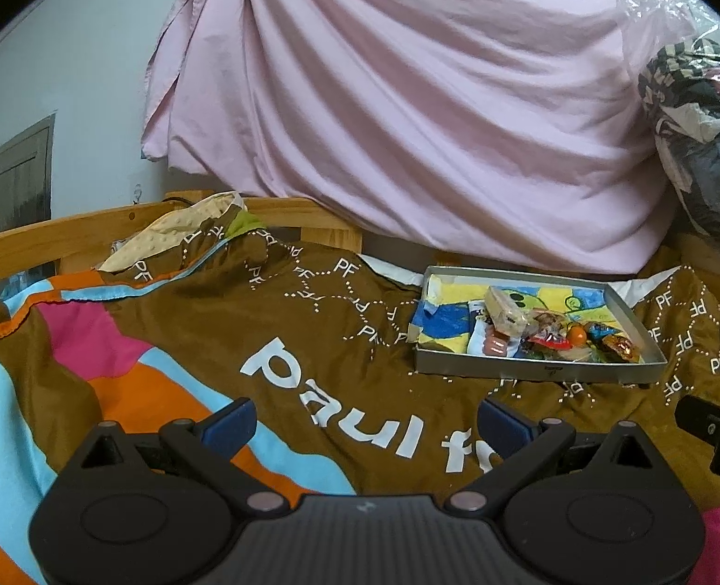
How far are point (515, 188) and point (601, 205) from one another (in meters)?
0.201

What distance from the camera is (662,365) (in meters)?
0.313

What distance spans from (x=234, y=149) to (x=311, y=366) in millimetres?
516

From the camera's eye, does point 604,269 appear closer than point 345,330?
No

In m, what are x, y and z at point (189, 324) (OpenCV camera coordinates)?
(-0.177, 0.031, 0.327)

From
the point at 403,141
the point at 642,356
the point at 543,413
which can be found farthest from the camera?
the point at 403,141

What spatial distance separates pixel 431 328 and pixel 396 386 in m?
0.130

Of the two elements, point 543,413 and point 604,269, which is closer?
point 543,413

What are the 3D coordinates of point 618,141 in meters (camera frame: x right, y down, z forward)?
(0.548, -0.337, 0.535)

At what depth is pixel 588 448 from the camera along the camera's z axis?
7.6 centimetres

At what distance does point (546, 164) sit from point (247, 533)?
0.697m

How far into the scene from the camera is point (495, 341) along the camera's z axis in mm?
407

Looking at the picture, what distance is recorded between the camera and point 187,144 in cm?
58.2

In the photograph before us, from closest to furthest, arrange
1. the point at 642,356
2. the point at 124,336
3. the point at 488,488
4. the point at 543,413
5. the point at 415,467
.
the point at 488,488 → the point at 415,467 → the point at 124,336 → the point at 543,413 → the point at 642,356

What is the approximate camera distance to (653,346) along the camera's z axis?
350 millimetres

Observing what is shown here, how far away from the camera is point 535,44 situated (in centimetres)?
51.0

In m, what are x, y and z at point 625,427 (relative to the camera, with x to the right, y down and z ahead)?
(0.079, 0.038, 0.074)

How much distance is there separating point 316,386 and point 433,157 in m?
0.427

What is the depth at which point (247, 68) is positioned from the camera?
1.897ft

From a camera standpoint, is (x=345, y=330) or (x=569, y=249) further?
(x=569, y=249)

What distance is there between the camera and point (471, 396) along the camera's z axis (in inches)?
13.98

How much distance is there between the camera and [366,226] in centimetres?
61.5

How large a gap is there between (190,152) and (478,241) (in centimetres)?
58.0
